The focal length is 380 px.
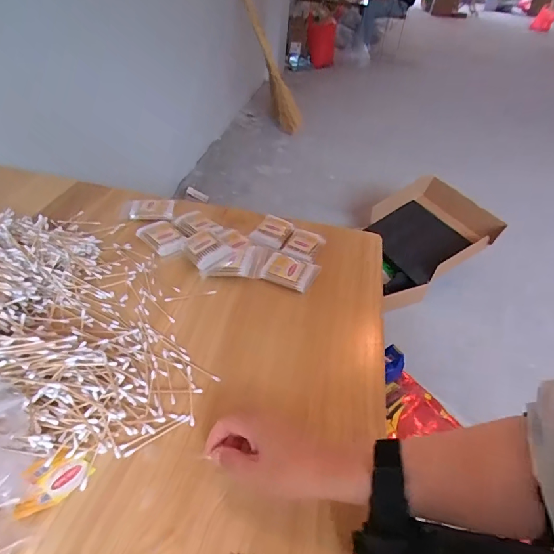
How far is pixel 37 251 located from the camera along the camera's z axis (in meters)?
0.509

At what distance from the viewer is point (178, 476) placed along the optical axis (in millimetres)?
358

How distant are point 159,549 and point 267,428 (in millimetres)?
128

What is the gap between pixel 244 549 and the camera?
0.323 meters

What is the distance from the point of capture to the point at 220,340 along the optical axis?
1.595 feet

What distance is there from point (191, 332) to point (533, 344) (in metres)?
1.310

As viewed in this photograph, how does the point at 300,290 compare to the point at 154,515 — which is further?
the point at 300,290

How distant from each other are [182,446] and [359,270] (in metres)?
0.376

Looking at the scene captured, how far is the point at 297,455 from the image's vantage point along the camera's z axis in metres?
0.328

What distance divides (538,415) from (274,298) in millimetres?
351

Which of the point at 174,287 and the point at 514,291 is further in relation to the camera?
the point at 514,291

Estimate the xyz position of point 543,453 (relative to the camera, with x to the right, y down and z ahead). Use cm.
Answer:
(17.2, 11.4, 24.6)

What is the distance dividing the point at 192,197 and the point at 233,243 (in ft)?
4.117

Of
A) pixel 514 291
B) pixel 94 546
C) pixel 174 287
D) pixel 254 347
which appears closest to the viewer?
pixel 94 546

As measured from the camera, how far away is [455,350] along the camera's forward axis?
1.300m

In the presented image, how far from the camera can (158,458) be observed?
368mm

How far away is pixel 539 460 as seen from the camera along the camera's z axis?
246 millimetres

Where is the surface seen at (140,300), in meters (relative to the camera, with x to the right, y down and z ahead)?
(-0.190, 0.033, 0.530)

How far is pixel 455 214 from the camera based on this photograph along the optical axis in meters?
1.647

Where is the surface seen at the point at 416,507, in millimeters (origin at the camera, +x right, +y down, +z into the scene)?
(103, 171, 283)

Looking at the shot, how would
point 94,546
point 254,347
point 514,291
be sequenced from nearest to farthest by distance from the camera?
point 94,546
point 254,347
point 514,291

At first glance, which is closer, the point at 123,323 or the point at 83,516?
the point at 83,516

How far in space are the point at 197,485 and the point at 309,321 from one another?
0.837 ft
